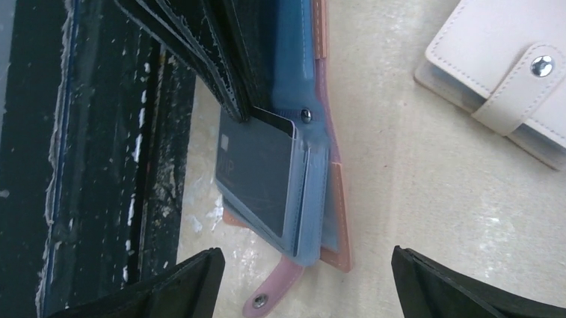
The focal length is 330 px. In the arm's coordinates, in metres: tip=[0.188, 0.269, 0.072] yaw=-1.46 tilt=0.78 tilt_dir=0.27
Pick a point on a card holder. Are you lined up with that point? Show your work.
Card holder: at (516, 52)
Where the gripper would land if it went straight down: (307, 262)
Error right in the picture ≈ 0.104 m
Error up in the picture ≈ 0.103 m
Picture right, in the arm's axes = (cos(yaw), sin(yaw)) = (cos(-1.46), sin(-1.46)) = (0.111, -0.994)
Picture up, in the arm's axes = (-sin(yaw), cos(yaw)) = (0.994, 0.111)
Move = error right × picture right + error up × picture up = 0.104 × (0.111, -0.994) + 0.103 × (0.994, 0.111) = (0.114, -0.092) m
Goal = tip + move = (0.188, 0.269) + (0.114, -0.092) = (0.302, 0.177) m
Length of the move = √(0.114² + (-0.092)²) = 0.146 m
Lined up (within 0.02 m)? 0.146 ≥ 0.02, so no
